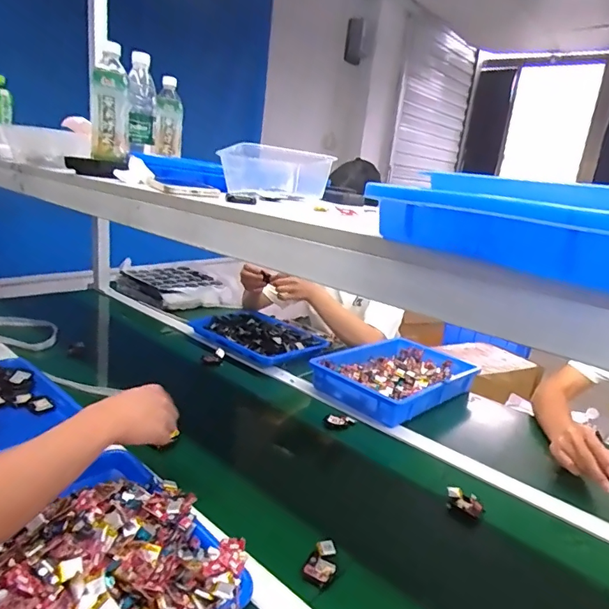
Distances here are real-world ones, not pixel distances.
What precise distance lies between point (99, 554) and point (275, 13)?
7.906 feet

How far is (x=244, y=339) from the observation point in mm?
1169

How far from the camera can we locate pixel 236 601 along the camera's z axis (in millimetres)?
479

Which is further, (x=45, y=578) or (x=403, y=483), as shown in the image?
(x=403, y=483)

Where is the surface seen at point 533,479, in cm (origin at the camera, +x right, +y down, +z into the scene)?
(40.2, 30.7, 82.5)

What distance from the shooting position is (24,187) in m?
0.975

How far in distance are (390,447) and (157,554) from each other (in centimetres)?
46.3

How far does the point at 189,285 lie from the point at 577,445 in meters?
1.131

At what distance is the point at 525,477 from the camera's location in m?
0.832

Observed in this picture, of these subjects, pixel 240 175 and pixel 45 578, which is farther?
pixel 240 175

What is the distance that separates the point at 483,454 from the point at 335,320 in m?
0.464

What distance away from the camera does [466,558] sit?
0.692 meters

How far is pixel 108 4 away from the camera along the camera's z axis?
1298mm

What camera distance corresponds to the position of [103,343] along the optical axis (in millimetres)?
1602

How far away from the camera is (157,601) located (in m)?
0.458

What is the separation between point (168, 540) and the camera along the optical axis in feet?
1.667

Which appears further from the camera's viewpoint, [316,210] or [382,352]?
[382,352]

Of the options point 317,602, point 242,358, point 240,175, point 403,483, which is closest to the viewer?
point 317,602

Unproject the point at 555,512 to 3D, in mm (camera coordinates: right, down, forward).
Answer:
(359, 299, 674)

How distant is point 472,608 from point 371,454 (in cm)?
25.8

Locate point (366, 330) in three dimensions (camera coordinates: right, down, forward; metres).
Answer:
(0.156, 0.066, 1.192)

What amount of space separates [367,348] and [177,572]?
0.737m

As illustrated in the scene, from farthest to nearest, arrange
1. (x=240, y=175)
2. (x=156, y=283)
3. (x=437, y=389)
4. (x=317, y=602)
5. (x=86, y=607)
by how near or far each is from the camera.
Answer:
(x=156, y=283), (x=437, y=389), (x=240, y=175), (x=317, y=602), (x=86, y=607)
